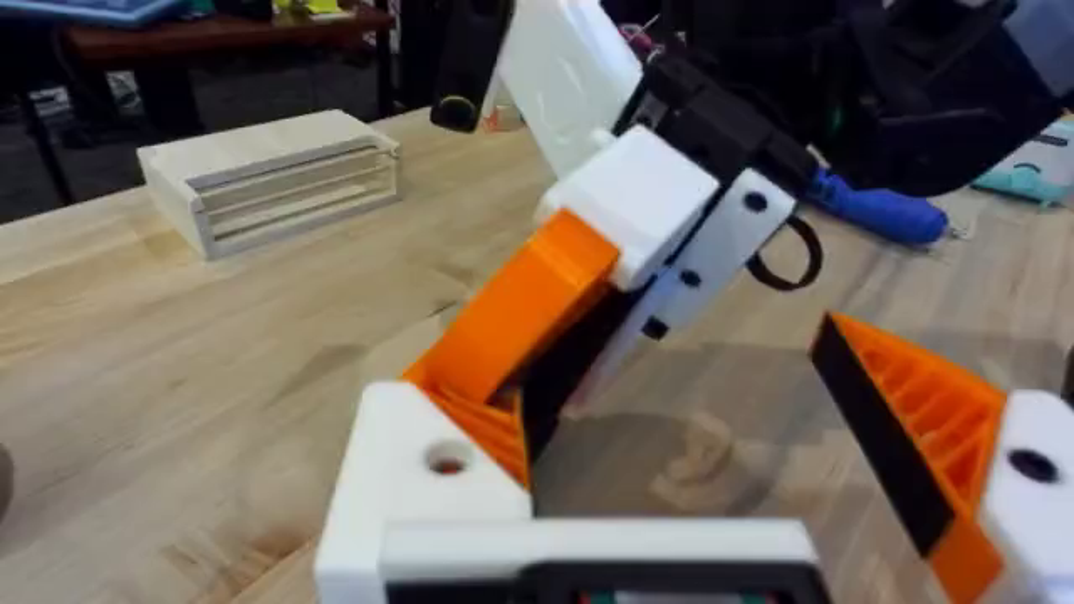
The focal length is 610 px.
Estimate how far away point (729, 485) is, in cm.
35.3
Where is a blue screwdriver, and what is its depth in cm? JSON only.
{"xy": [873, 208], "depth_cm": 60.1}
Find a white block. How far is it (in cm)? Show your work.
Position in the image: (271, 168)
Edges: (159, 207), (396, 159)
Span in the image = √((396 − 159)² + (207 − 159)²) = 242 px
Physical span ≈ 19.7 cm
Depth = focal length × physical span / span in the image = 610 × 19.7 / 242 = 49.7 cm
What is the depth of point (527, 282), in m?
0.150
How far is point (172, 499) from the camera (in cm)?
31.2
